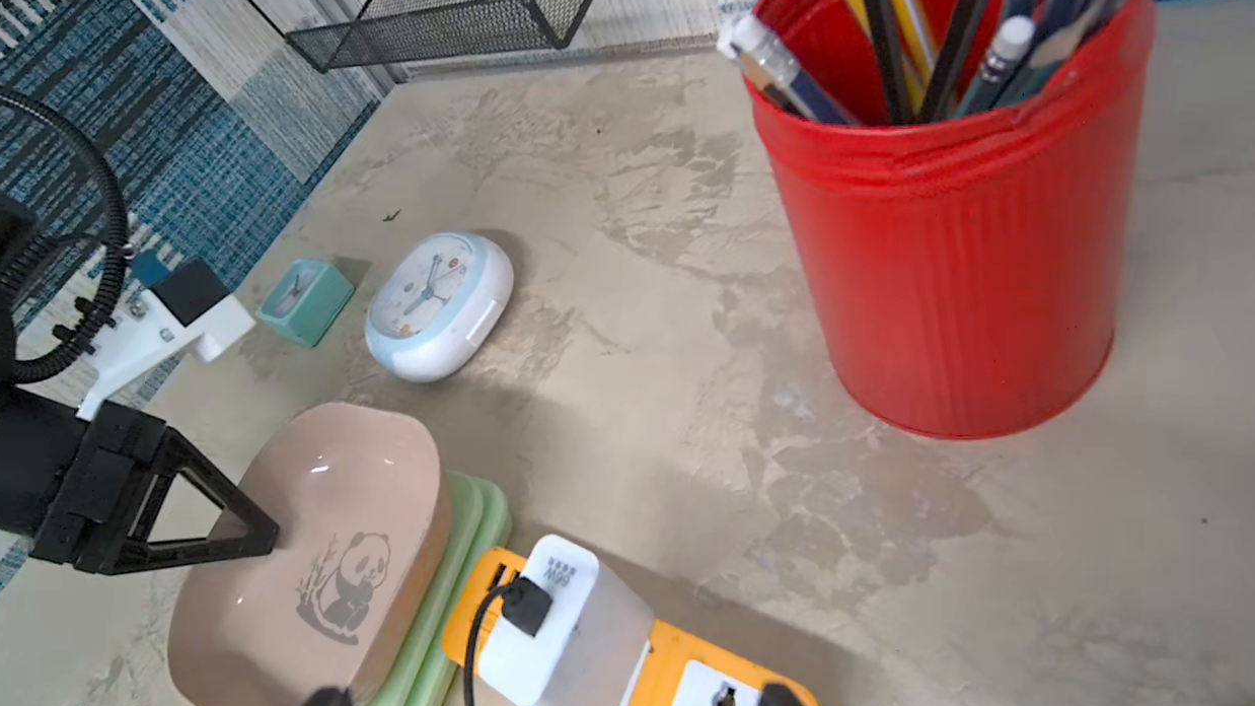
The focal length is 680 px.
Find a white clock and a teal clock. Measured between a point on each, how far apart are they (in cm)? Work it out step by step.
White clock: pixel (438, 308), depth ≈ 44.5 cm
Teal clock: pixel (306, 303), depth ≈ 54.5 cm
Offset across the image ≈ 12.2 cm
Depth offset = 54.5 - 44.5 = 10.0 cm
Distance = √(offset across the image² + depth offset²) = √(12.2² + 10.0²) = 15.8 cm
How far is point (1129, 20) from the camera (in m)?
0.16
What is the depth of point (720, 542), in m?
0.30
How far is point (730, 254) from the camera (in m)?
0.39
